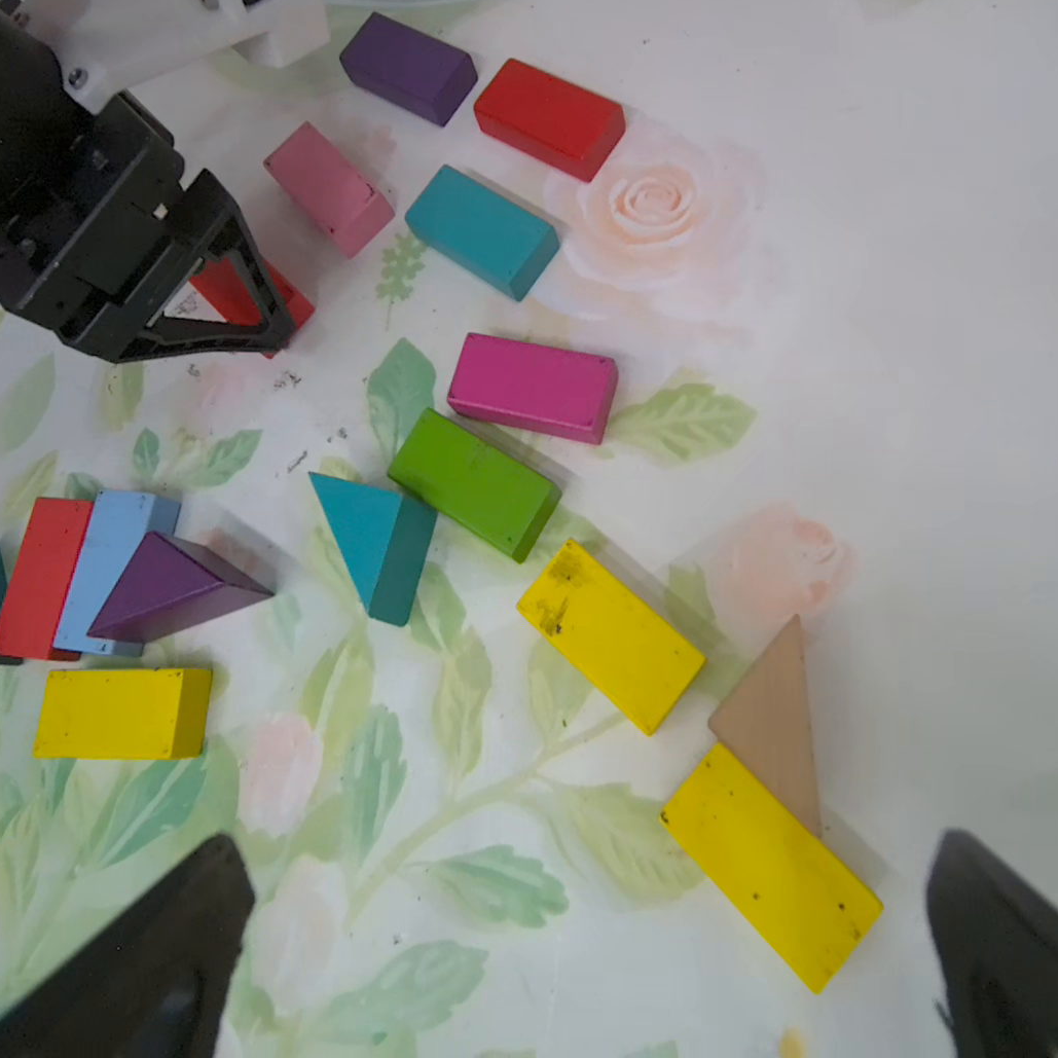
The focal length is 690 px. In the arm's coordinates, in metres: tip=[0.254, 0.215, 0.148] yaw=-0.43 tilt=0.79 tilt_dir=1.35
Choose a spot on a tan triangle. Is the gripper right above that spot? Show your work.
Tan triangle: at (773, 722)
Where the gripper would land: (675, 772)
Gap right in the image ~ 0.032 m
Gap up in the image ~ 0.015 m
Image right, in the arm's axes = (cos(yaw), sin(yaw)) = (cos(-0.43), sin(-0.43)) = (0.909, -0.417)
Image up, in the arm's axes = (-sin(yaw), cos(yaw)) = (0.417, 0.909)
Move = gap right * image right + gap up * image up = 0.032 * (0.909, -0.417) + 0.015 * (0.417, 0.909) = (0.035, 0.000) m
Target = tip + move = (0.254, 0.215) + (0.035, 0.000) = (0.289, 0.215) m
Length of the move = sqrt(0.035**2 + 0.000**2) = 0.035 m
Lined up (within 0.02 m)? 0.035 >= 0.02, so no
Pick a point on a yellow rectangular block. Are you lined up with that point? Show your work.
Yellow rectangular block: at (769, 864)
Where the gripper would land: (675, 772)
Gap right in the image ~ 0.028 m
Gap up in the image ~ -0.021 m
Image right, in the arm's axes = (cos(yaw), sin(yaw)) = (cos(-0.43), sin(-0.43)) = (0.909, -0.417)
Image up, in the arm's axes = (-sin(yaw), cos(yaw)) = (0.417, 0.909)
Move = gap right * image right + gap up * image up = 0.028 * (0.909, -0.417) + (-0.021) * (0.417, 0.909) = (0.017, -0.031) m
Target = tip + move = (0.254, 0.215) + (0.017, -0.031) = (0.271, 0.184) m
Length of the move = sqrt(0.017**2 + (-0.031)**2) = 0.035 m
Lined up (within 0.02 m)? 0.035 >= 0.02, so no
